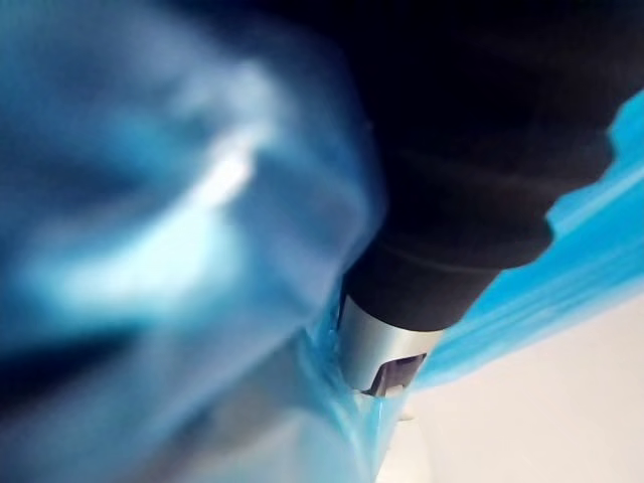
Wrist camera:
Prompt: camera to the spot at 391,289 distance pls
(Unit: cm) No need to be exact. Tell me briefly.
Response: The spot at 391,289 is at a depth of 8 cm.

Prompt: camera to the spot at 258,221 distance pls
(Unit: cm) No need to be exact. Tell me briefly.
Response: The spot at 258,221 is at a depth of 9 cm.

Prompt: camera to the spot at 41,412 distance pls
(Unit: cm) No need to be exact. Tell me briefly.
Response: The spot at 41,412 is at a depth of 6 cm.

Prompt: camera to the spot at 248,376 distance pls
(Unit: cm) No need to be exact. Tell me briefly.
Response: The spot at 248,376 is at a depth of 10 cm.

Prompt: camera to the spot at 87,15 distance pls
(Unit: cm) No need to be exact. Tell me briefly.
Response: The spot at 87,15 is at a depth of 5 cm.

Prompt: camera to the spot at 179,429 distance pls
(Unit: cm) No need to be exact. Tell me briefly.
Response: The spot at 179,429 is at a depth of 8 cm.

